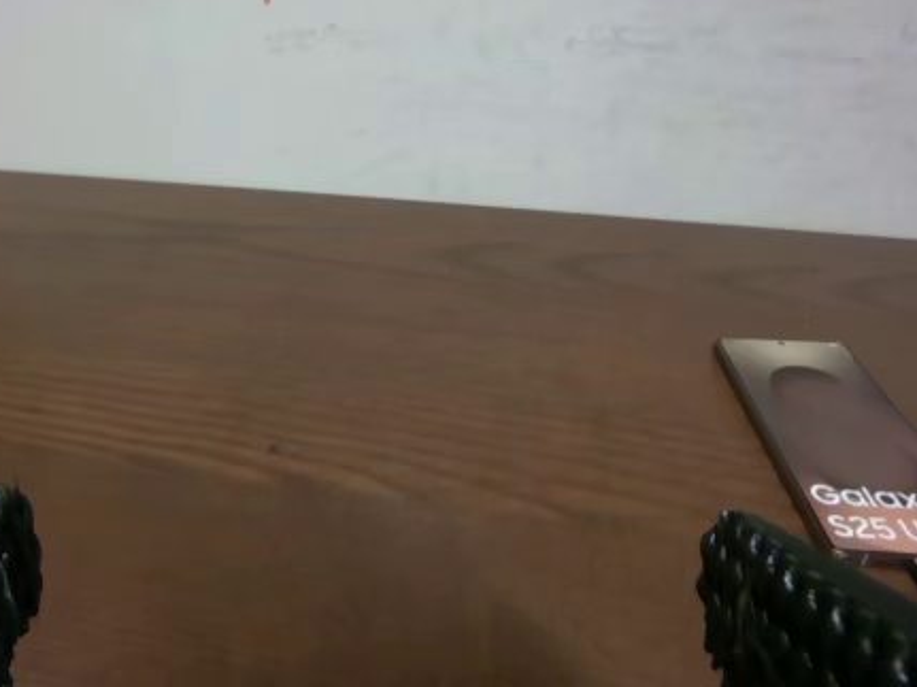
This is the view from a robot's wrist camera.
[request] Sideways, where's the phone at (856, 443) compared to the fingertips (cm)?
[reply] Right 23.8 centimetres
[request] Report the distance the phone at (856, 443) lies ahead of the fingertips along the gripper's heading. (in cm)
[reply] ~20.8 centimetres
